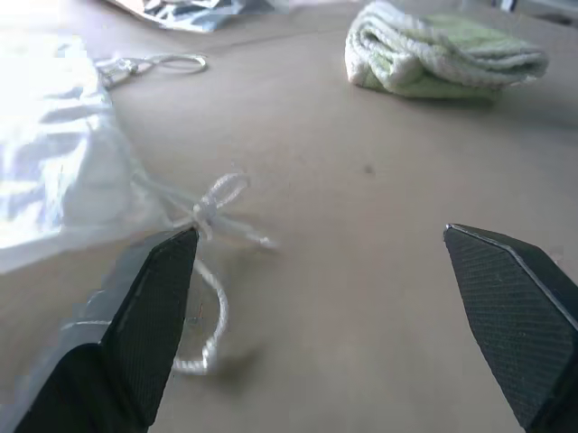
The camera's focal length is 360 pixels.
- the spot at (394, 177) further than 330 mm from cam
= No
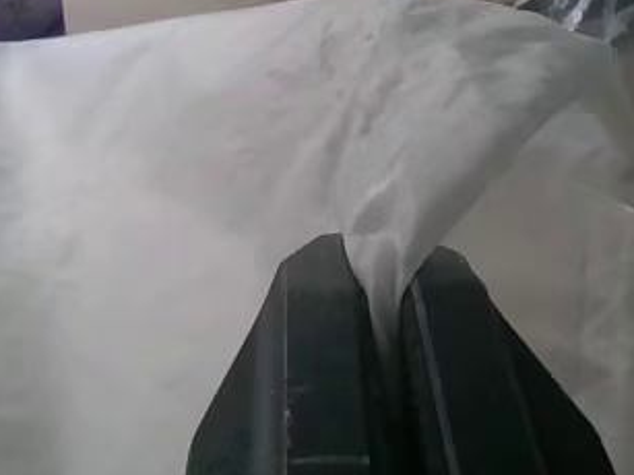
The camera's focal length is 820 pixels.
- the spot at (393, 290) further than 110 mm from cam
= No
